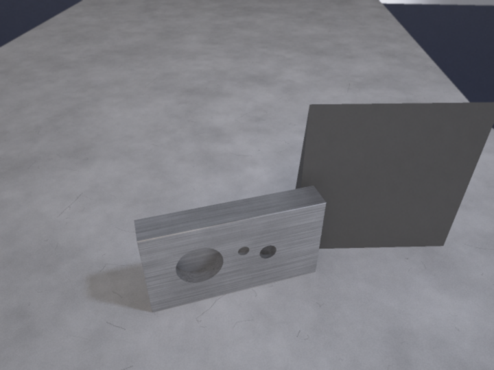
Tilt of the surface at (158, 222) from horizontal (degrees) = 0
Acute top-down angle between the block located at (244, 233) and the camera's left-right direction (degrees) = 18
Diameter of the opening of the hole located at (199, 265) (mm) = 33
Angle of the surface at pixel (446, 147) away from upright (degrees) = 0
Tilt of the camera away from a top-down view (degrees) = 54
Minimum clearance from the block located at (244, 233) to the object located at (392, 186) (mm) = 5
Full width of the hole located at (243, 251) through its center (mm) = 8
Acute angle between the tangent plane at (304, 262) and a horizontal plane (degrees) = 90
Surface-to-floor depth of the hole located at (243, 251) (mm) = 5
